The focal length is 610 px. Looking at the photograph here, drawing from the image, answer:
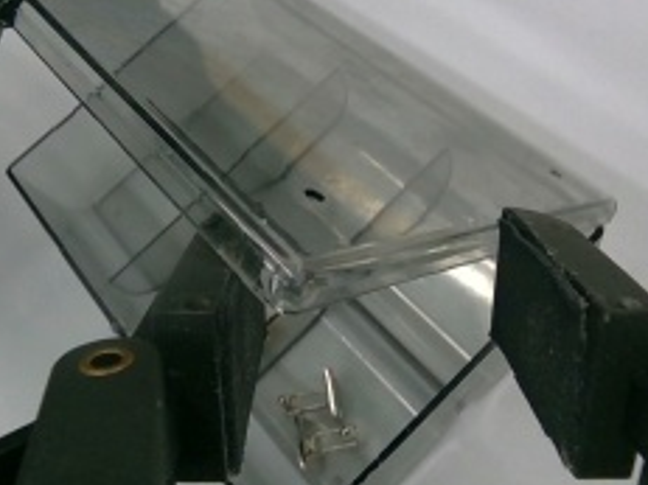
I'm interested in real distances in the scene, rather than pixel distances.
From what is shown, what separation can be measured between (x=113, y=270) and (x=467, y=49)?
0.176 metres

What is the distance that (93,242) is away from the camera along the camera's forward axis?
0.270 metres

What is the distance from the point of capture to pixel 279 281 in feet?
0.288

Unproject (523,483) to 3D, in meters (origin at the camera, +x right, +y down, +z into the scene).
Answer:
(0.060, 0.073, 0.182)

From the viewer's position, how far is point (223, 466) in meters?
0.077

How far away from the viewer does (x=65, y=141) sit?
304 millimetres

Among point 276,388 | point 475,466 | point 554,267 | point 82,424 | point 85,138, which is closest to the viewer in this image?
point 82,424

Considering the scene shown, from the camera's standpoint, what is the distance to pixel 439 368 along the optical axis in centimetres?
20.3

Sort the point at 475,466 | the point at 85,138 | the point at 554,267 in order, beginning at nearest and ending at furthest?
the point at 554,267 → the point at 475,466 → the point at 85,138

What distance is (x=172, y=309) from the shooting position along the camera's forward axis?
0.245 ft

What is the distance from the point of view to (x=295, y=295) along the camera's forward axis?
3.50 inches

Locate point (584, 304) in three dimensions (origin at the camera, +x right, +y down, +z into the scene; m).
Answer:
(0.032, 0.008, 0.074)

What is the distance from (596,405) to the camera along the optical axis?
0.074 meters

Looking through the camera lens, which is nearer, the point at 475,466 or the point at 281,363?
the point at 475,466

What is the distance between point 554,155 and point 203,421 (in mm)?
188

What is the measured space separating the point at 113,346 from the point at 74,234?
0.221 metres

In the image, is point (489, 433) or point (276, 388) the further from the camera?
point (276, 388)

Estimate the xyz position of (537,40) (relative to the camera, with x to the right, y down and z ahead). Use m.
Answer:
(0.088, -0.083, 0.247)

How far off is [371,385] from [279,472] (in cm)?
4.2

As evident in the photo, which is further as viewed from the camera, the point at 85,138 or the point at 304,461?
the point at 85,138

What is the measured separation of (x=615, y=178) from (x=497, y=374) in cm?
8.3

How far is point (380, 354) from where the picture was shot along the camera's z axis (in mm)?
212

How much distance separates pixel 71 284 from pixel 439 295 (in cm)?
15.8
